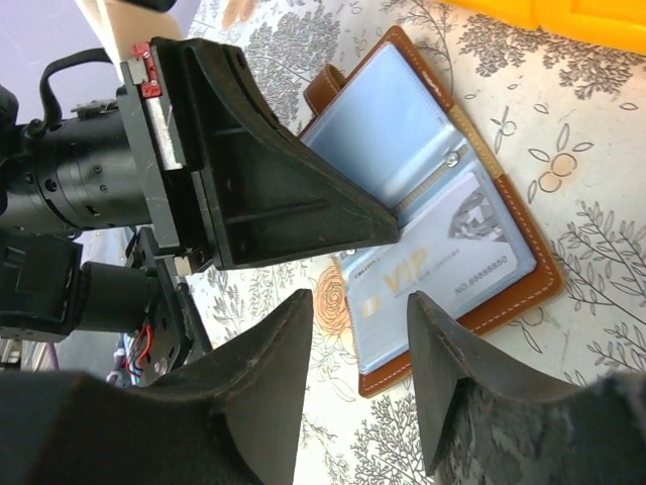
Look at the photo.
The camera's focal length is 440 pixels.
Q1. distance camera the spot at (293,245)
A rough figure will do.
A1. 210 millimeters

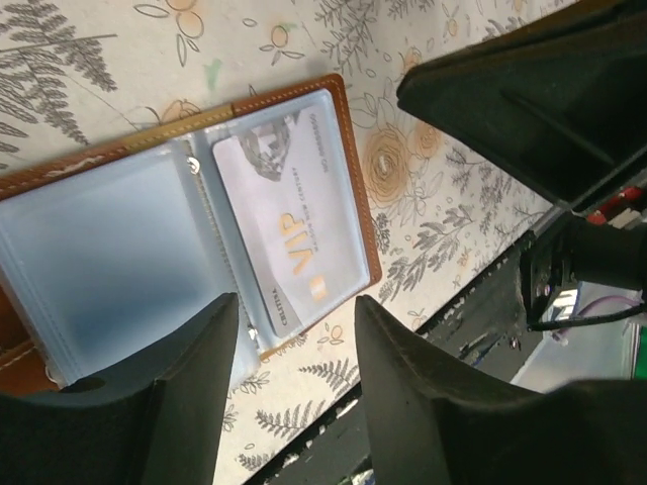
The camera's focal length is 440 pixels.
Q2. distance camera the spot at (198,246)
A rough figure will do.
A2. 151 millimeters

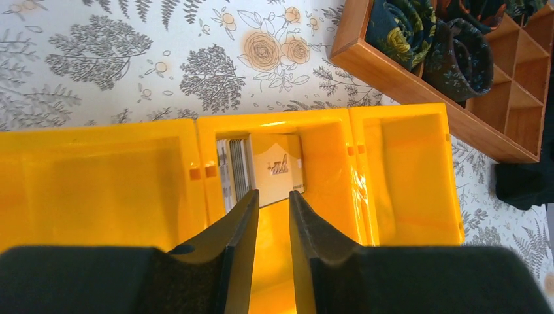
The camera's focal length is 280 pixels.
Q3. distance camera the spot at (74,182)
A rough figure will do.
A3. 208 millimeters

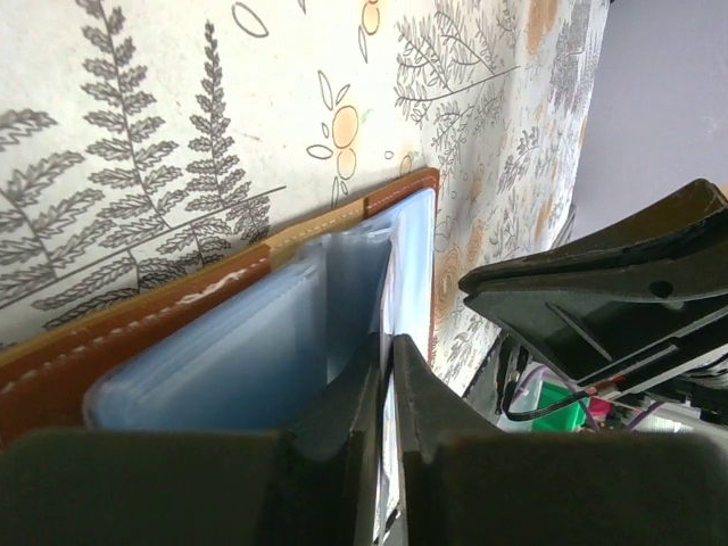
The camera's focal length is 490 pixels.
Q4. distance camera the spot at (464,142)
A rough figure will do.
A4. 217 millimeters

